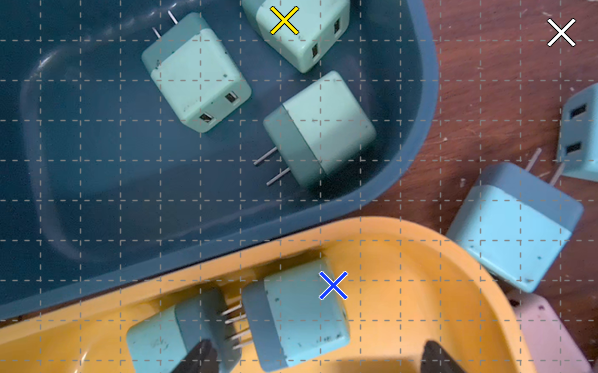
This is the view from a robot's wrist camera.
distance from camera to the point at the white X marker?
0.155 m
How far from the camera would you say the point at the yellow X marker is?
0.156 m
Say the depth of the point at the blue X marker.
0.143 m
